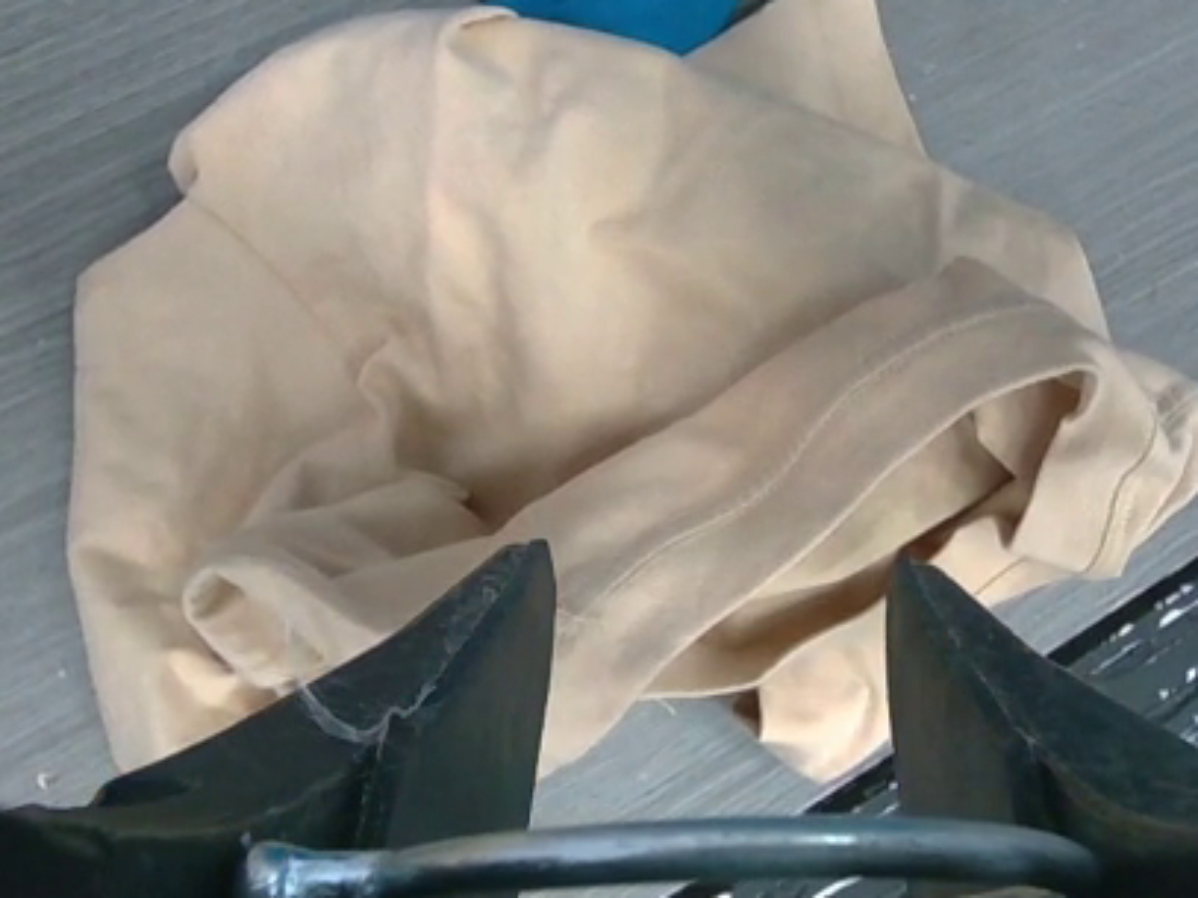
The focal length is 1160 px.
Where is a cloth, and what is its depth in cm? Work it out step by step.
Pixel: (498, 281)
Endpoints: (78, 376), (1181, 376)
Size in pixels = 1181 - 78 = 1103 px
Physical size ~ 32.5 cm
Depth = focal length * physical size / size in pixels = 1160 * 32.5 / 1103 = 34.2 cm
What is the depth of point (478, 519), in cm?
35.3
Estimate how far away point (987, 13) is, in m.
0.44
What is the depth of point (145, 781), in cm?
7.5
